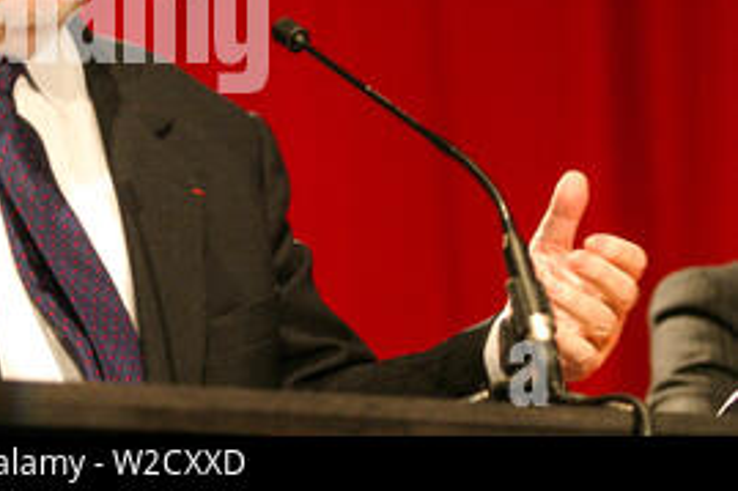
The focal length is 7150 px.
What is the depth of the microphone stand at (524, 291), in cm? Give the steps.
Opposite edges: (290, 18), (525, 404)
True span ≈ 28.2 cm
Span in the image = √((525 - 290)² + (404 - 18)²) = 452 px
Depth = focal length × true span / span in the image = 7150 × 28.2 / 452 = 446.1 cm
